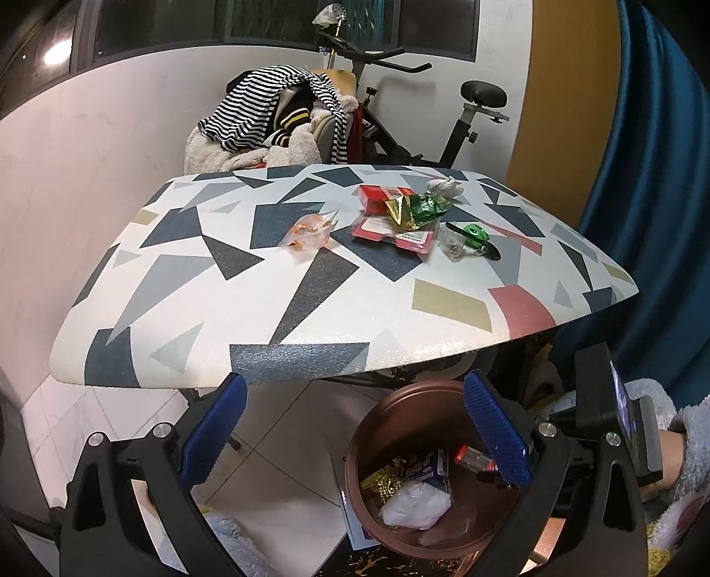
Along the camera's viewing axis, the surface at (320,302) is 10 in out.
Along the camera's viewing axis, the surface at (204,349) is 8 in out.
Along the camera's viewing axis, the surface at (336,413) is 26 in out.
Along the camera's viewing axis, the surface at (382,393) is 29 in out.
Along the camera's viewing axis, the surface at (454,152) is 40 in out.
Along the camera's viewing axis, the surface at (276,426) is 25 in out.
